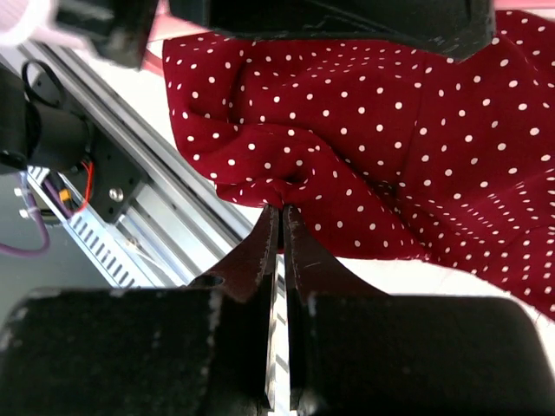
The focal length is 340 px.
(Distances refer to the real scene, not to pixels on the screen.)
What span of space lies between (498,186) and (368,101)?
118mm

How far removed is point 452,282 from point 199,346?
27.3 centimetres

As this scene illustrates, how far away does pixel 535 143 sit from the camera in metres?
0.230

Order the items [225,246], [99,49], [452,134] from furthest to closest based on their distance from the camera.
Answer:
[225,246]
[452,134]
[99,49]

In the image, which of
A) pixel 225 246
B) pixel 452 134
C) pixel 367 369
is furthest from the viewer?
pixel 225 246

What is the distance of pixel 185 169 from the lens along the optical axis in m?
0.357

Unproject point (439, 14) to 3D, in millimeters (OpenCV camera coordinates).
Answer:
(43, -54, 92)

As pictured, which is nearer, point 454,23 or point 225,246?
point 454,23

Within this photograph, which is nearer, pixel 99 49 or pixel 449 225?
pixel 99 49

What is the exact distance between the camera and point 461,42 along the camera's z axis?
0.102 meters

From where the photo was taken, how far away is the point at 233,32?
8.7cm

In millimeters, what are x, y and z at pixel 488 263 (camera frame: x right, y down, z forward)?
(165, 42, 266)

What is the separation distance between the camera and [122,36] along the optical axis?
0.249 ft

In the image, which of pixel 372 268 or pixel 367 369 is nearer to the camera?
pixel 367 369

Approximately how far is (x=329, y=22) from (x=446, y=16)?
1.27 inches

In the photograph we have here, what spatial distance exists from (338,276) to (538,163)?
225 millimetres

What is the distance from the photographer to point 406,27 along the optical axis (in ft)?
0.305

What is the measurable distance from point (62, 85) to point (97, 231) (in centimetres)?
18.6

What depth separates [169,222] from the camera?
1.168 ft

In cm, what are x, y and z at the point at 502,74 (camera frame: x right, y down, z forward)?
(15.6, -9.6, 23.6)

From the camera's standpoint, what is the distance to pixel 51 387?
35mm

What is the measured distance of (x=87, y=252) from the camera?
38.9 cm

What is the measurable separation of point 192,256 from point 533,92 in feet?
1.029
